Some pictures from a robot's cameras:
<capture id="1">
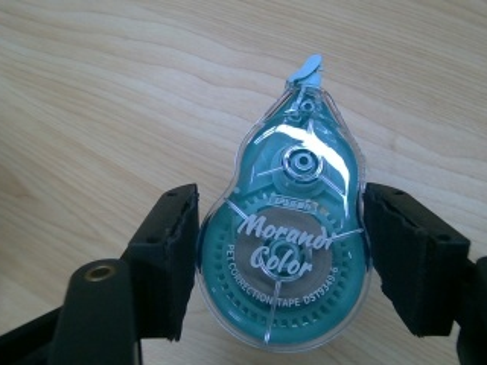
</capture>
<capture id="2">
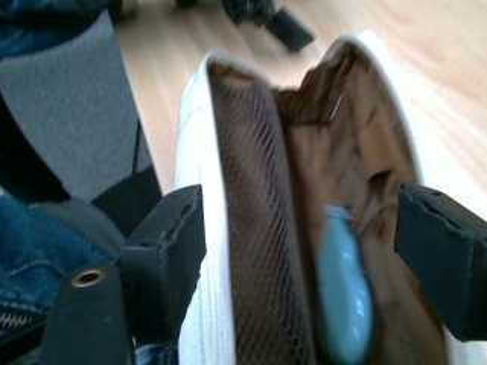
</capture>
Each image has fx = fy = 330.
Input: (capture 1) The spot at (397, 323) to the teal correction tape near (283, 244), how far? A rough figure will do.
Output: 102 millimetres
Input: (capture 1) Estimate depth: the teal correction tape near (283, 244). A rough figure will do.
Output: 85 millimetres
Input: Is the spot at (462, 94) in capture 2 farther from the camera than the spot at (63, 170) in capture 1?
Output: yes
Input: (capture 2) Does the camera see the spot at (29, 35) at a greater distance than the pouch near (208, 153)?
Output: yes
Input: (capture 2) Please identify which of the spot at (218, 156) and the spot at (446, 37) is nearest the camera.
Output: the spot at (218, 156)
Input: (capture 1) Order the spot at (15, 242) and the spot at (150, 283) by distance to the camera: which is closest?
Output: the spot at (150, 283)
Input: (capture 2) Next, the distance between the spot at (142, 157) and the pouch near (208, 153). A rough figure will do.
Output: 951 millimetres
